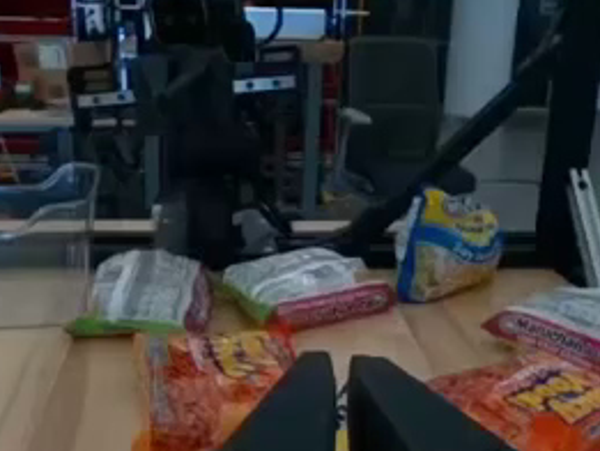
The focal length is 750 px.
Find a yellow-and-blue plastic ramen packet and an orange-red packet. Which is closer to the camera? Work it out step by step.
Yellow-and-blue plastic ramen packet: pixel (449, 242), depth ≈ 69.7 cm
Orange-red packet: pixel (210, 373), depth ≈ 49.1 cm
Compare the depths: 49.1 < 69.7
Closer: orange-red packet
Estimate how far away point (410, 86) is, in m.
3.738
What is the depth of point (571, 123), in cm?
76.4
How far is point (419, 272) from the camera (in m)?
0.701
